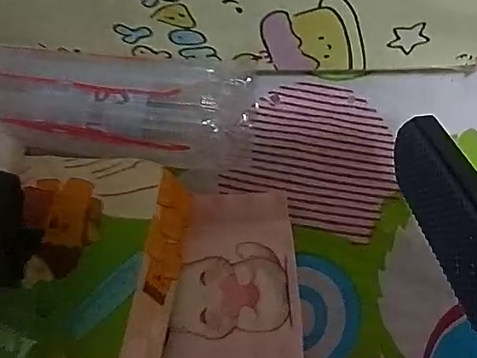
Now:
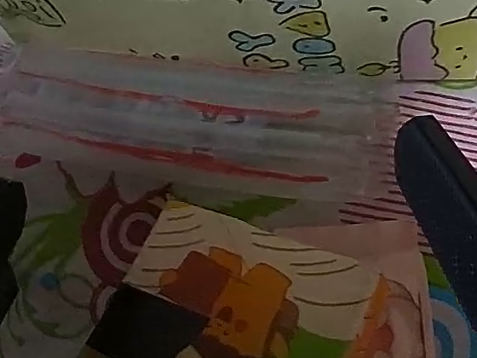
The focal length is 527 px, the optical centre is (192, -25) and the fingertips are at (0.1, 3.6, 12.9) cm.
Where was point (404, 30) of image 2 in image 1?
[261, 20]
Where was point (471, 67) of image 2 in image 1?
[340, 57]
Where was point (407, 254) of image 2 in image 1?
[278, 223]
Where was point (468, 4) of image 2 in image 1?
out of view
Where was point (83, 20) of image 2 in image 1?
out of view
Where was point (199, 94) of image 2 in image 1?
[89, 78]
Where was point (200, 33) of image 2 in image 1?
[90, 26]
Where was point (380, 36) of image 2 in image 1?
[241, 26]
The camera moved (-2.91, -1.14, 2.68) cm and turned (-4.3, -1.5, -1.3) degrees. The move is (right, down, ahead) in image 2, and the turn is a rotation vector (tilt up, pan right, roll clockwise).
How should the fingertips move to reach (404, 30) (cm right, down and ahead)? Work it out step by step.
In image 1: (261, 20)
Lens distortion: too large to triangulate
Depth by eye ≈ 12.3 cm
Right of the camera ≈ 5.3 cm
Down from the camera ≈ 1.3 cm
Offset = (right, down, depth) - fingertips = (5.3, 1.3, 12.3) - (0.1, 3.6, 12.9) = (5.2, -2.3, -0.6) cm
Between the fingers? no
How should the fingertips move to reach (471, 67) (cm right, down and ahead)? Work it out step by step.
In image 1: (340, 57)
Lens distortion: too large to triangulate
Depth by eye ≈ 13.3 cm
Right of the camera ≈ 7.9 cm
Down from the camera ≈ 2.6 cm
Offset = (right, down, depth) - fingertips = (7.9, 2.6, 13.3) - (0.1, 3.6, 12.9) = (7.8, -1.0, 0.4) cm
Between the fingers? no
